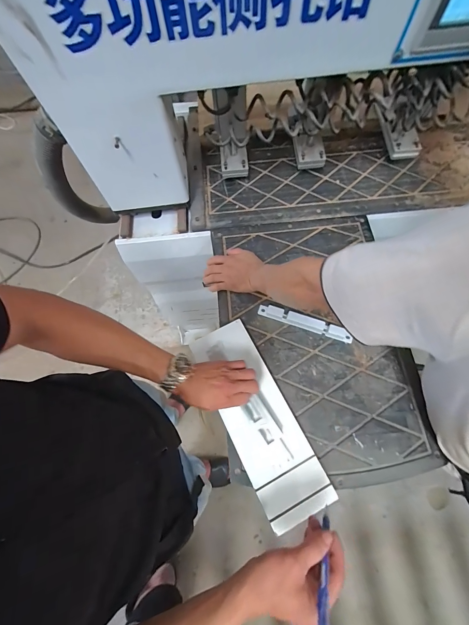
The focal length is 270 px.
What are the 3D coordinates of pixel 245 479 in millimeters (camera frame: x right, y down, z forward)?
(21, 309, 504)

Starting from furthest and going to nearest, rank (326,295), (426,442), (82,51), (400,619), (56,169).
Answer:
1. (400,619)
2. (56,169)
3. (426,442)
4. (82,51)
5. (326,295)

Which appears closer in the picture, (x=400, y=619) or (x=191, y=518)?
(x=191, y=518)

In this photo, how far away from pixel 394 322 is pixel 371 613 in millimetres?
1402

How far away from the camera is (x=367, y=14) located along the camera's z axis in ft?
1.271

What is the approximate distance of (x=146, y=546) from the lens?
0.333 meters

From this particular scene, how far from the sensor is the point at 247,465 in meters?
0.498

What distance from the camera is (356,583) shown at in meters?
1.089

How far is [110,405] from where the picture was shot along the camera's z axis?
0.380m

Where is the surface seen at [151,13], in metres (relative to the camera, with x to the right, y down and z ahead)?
(-0.111, -0.403, 0.366)

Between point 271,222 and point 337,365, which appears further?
point 271,222

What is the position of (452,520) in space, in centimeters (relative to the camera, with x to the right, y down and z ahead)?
(86.7, 82.9, 108.2)

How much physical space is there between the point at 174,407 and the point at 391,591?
1104 mm

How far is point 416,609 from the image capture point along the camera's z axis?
1003mm

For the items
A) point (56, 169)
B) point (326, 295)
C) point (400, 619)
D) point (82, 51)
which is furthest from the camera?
point (400, 619)

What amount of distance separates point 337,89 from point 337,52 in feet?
0.494

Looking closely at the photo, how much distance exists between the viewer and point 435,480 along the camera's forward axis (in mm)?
1158

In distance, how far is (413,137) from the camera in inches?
28.68

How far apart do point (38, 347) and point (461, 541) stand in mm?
1564

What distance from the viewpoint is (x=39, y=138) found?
0.565 m

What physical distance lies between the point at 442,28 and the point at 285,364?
596 millimetres

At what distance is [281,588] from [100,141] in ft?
2.483

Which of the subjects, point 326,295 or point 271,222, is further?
point 271,222
